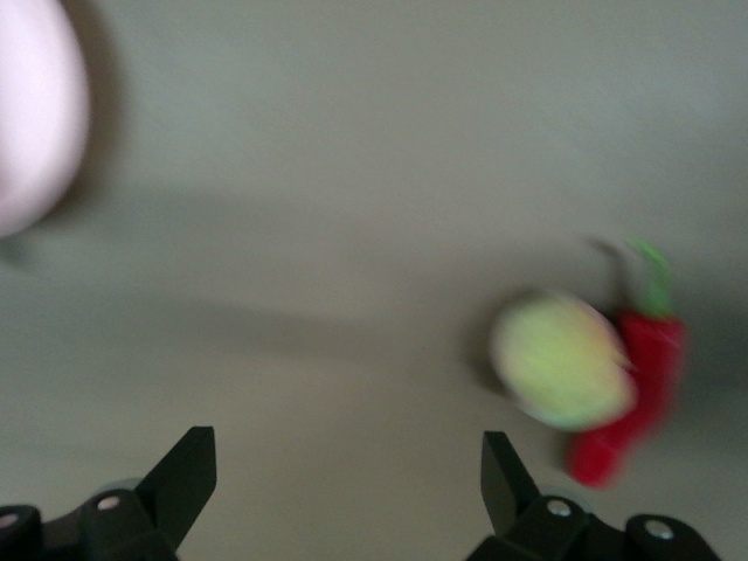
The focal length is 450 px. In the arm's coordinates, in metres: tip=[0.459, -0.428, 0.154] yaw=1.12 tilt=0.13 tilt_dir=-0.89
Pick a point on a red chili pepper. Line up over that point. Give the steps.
Red chili pepper: at (652, 333)
Going straight down, the gripper lands at: (375, 328)
Offset right in the picture ≈ 0.170 m
Offset up in the picture ≈ 0.006 m
Picture right, in the arm's axes = (cos(yaw), sin(yaw)) = (cos(1.12), sin(1.12)) = (0.436, 0.900)
Picture up, in the arm's axes = (-sin(yaw), cos(yaw)) = (-0.900, 0.436)
Move = offset right × picture right + offset up × picture up = 0.170 × (0.436, 0.900) + 0.006 × (-0.900, 0.436) = (0.069, 0.156) m
New position = tip + move = (0.459, -0.428) + (0.069, 0.156) = (0.528, -0.272) m
Length of the move = √(0.069² + 0.156²) = 0.171 m
Lined up to begin with (within 0.02 m)? 0.171 ≥ 0.02, so no
